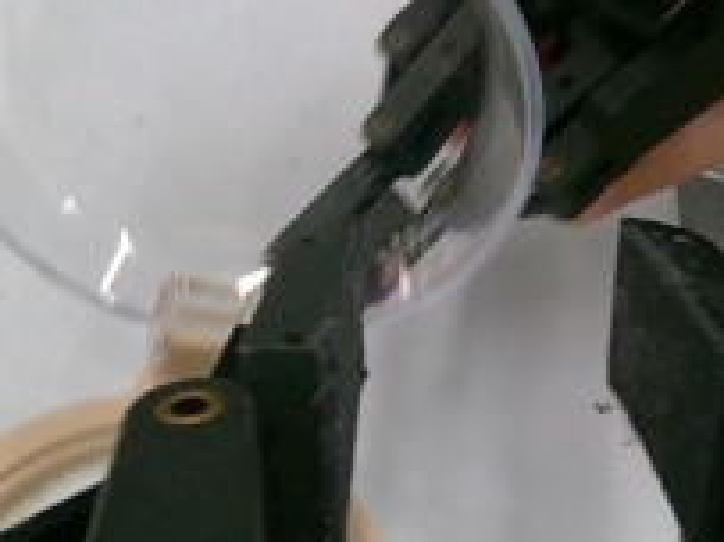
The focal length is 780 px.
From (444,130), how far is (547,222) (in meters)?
0.132

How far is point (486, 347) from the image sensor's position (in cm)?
26.8

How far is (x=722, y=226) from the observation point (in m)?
1.298

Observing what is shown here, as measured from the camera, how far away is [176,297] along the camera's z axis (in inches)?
5.07

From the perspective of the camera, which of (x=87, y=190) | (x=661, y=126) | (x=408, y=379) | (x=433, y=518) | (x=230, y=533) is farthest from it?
(x=408, y=379)

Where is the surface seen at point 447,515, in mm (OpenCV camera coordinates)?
(26, 75, 235)

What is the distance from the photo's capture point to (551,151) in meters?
0.160

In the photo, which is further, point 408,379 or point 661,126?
point 408,379

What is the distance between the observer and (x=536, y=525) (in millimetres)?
240

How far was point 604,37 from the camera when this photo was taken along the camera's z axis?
0.523 feet

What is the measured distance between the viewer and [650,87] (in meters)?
0.150

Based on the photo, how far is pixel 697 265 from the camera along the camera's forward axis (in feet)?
0.286

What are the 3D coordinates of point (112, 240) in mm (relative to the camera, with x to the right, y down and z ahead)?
(-38, -5, 122)

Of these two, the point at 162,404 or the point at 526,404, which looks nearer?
the point at 162,404

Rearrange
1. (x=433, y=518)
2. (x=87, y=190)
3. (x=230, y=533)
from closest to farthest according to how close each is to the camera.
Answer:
(x=230, y=533), (x=87, y=190), (x=433, y=518)

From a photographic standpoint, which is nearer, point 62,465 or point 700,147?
point 62,465

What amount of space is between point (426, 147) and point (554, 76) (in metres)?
0.035

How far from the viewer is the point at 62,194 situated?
0.115m

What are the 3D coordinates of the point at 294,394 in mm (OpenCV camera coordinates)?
(-6, 12, 76)

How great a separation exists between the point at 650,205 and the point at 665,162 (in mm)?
146

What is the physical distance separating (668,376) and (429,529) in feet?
0.529

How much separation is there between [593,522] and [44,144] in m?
0.205

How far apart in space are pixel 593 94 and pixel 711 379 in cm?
9.3
